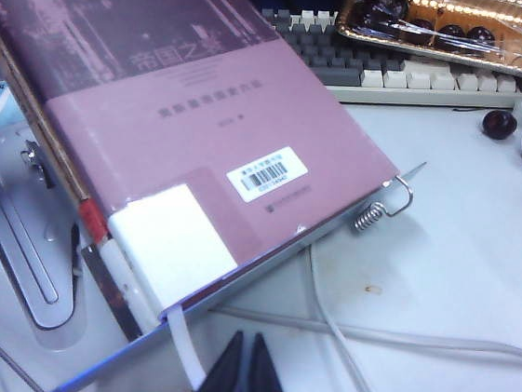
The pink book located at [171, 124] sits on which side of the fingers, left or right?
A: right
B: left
B
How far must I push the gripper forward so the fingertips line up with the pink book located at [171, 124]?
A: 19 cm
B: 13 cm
B
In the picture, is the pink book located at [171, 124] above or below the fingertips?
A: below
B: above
B
